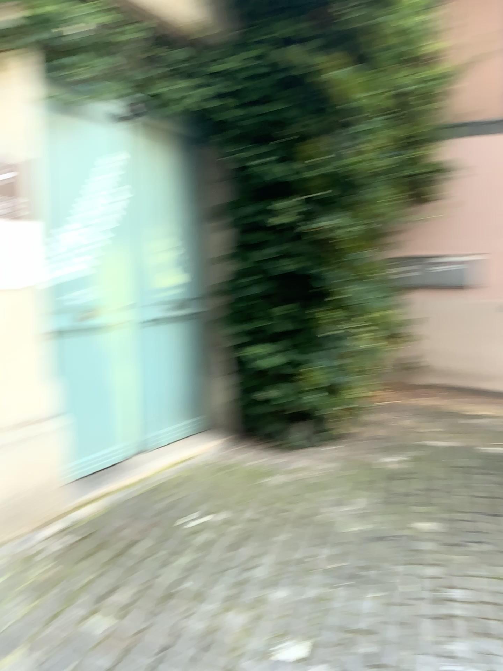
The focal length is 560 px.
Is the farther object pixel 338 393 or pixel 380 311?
pixel 338 393

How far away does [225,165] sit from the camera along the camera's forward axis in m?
3.58

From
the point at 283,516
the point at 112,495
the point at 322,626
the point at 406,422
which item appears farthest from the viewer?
the point at 406,422

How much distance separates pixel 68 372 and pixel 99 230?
858 mm

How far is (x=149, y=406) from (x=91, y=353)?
0.49 metres

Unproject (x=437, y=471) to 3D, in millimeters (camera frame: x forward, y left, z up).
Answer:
(3420, -1151, -883)

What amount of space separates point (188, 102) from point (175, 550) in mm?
2411

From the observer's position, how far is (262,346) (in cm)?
377

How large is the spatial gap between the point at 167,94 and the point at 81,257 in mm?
1073

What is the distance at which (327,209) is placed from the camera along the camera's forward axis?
3629 mm

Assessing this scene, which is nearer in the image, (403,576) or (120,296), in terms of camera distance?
(403,576)

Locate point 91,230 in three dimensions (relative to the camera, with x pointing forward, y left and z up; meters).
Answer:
(3.30, 0.94, 0.58)

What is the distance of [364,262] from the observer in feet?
12.0

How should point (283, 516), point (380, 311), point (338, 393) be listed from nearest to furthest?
1. point (283, 516)
2. point (380, 311)
3. point (338, 393)

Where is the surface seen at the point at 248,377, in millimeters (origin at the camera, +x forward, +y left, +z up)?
(3869, 11, -343)

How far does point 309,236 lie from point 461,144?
111cm

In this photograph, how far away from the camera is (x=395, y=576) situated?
226 centimetres

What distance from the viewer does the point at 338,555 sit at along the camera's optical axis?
94.5 inches

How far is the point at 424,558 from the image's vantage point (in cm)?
240

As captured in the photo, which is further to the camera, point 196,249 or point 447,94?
point 447,94

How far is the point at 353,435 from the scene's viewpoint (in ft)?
13.4

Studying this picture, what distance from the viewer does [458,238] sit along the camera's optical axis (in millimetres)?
3535

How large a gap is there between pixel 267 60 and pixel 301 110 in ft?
1.20
